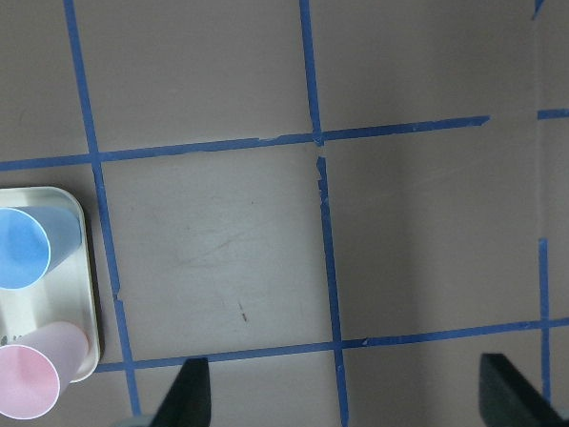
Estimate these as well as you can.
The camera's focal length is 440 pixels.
(1) If you stood in front of the camera looking at it, would the pink cup at (x=53, y=366) be on your right?
Solution: yes
(2) Coming at the blue cup at (x=24, y=248) from the side nearest the gripper: is that from the right or left in the image?
Solution: right
(3) Poking the blue cup at (x=24, y=248) so it moves toward the image's vertical centre line: right or left side?
Solution: left
(4) Of left or right, which half of the picture contains the pink cup at (x=53, y=366)?
Solution: left
